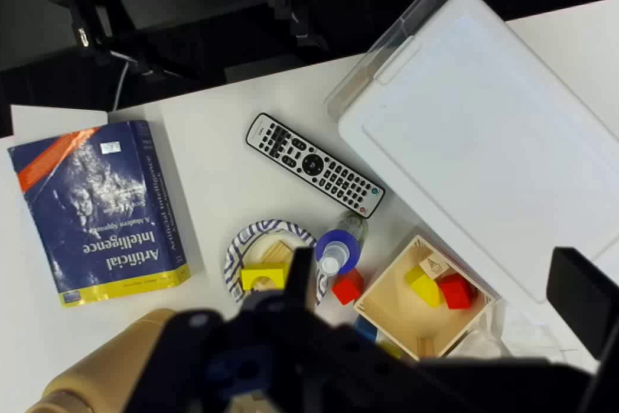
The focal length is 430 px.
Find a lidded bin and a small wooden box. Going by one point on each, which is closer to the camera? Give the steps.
Lidded bin: at (505, 148), depth ≈ 48.1 cm
Small wooden box: at (402, 301), depth ≈ 64.5 cm
Comparison: 48.1 < 64.5
Closer to the camera: lidded bin
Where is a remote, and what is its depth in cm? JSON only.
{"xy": [315, 166], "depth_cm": 60.3}
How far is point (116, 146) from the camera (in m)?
0.597
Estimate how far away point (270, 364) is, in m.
0.114
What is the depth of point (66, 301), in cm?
64.7
